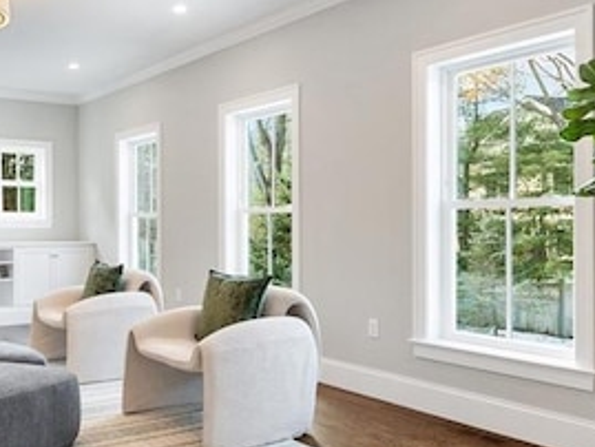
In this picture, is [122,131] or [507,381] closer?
[507,381]

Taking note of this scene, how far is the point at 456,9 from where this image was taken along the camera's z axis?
4.11 m

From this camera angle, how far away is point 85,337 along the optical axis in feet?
14.0

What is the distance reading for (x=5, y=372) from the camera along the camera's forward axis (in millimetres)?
2838

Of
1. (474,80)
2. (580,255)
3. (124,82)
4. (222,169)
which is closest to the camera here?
(580,255)

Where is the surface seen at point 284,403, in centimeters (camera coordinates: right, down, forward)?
(-9, 92, 341)

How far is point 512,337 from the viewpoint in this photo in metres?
4.02

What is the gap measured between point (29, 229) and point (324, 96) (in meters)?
4.41

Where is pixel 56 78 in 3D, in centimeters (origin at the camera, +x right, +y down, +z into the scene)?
(-265, -160, 688)

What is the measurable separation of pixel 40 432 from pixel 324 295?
8.15ft

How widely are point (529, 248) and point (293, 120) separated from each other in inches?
75.3

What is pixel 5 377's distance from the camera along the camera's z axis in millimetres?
2778

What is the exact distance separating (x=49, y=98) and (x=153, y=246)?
242cm

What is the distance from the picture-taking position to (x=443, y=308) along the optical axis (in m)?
4.30

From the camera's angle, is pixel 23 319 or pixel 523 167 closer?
pixel 523 167

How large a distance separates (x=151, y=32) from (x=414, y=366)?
11.0 feet

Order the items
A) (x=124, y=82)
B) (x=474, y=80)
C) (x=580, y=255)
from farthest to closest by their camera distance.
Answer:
(x=124, y=82), (x=474, y=80), (x=580, y=255)

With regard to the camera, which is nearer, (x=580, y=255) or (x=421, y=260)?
(x=580, y=255)

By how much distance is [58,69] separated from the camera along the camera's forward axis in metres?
6.50

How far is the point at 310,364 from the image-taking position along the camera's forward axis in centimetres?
355

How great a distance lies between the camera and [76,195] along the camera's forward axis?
7.88m

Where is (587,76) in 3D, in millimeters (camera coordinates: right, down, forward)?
(1041, -548, 2795)

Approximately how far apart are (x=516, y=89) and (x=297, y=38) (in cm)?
169
